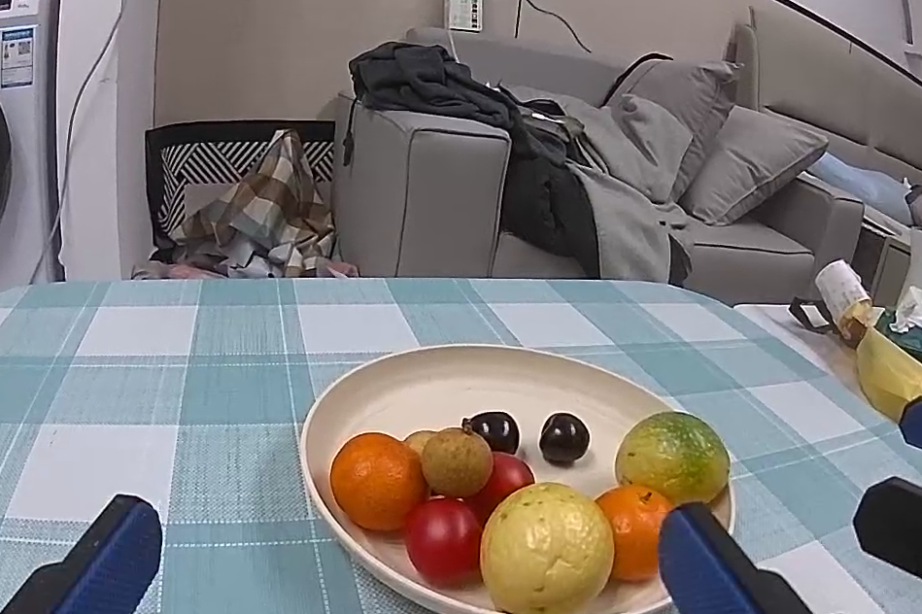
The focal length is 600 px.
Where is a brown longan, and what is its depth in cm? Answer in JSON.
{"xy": [456, 460], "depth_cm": 21.7}
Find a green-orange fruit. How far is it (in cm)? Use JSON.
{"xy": [672, 457], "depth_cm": 22.9}
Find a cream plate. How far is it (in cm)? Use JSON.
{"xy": [425, 362], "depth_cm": 32.9}
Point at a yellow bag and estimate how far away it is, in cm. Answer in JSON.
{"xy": [899, 380], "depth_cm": 50.6}
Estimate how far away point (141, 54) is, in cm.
117.8
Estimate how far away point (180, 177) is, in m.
1.502
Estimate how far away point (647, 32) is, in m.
1.700
